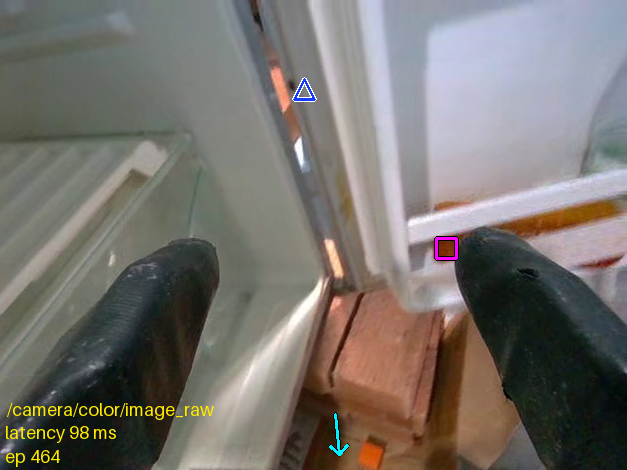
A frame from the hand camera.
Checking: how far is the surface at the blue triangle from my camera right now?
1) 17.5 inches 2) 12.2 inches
2) 12.2 inches
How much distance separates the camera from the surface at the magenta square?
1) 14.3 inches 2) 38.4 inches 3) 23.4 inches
1) 14.3 inches
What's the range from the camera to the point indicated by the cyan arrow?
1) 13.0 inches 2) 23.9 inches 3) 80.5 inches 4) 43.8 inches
2) 23.9 inches
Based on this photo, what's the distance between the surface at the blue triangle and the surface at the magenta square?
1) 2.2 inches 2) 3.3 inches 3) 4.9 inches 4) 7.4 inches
4) 7.4 inches
